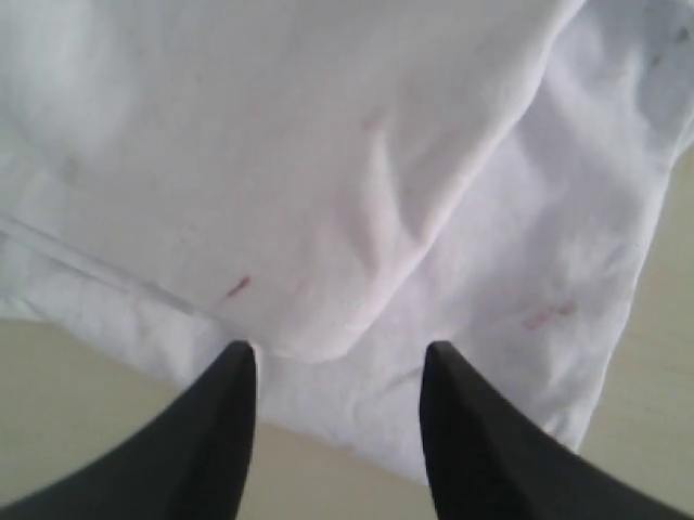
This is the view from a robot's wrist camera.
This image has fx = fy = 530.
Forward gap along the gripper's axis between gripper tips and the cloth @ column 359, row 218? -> 7.0 centimetres.
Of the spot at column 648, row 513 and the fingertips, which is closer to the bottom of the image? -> The spot at column 648, row 513.
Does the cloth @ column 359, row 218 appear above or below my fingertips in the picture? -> Above.
